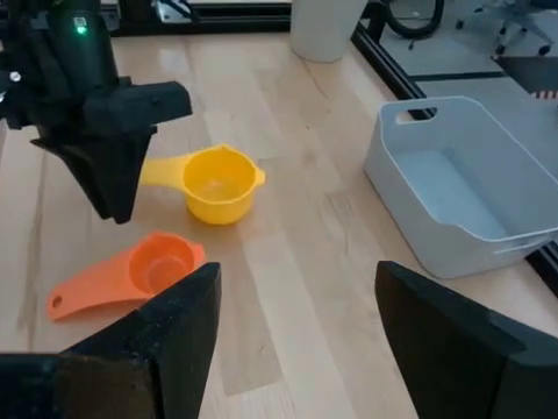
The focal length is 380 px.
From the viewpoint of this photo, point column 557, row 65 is 2.786 m away.
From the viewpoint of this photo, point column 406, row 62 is 2.531 m away.
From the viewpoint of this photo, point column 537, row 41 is 2.995 m away.
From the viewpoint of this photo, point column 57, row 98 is 0.223 m away.
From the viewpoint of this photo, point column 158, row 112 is 0.211 m away.
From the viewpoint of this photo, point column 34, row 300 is 0.307 m away.
